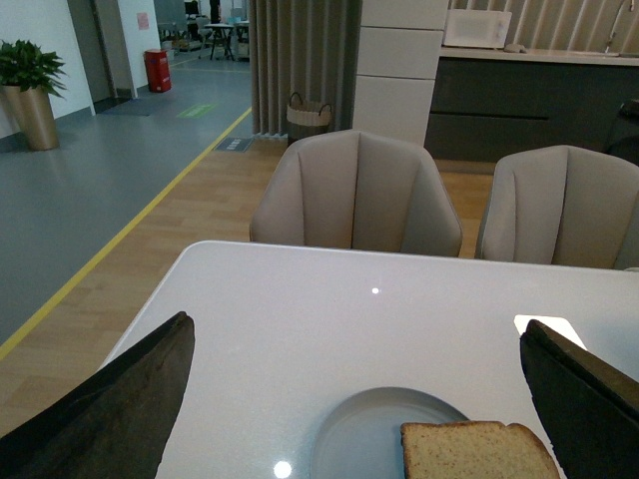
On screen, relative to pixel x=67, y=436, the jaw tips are higher.
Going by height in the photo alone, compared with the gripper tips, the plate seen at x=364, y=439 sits lower.
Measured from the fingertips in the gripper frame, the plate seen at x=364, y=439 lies 4.3cm to the right, 34.2cm down and 19.9cm forward.
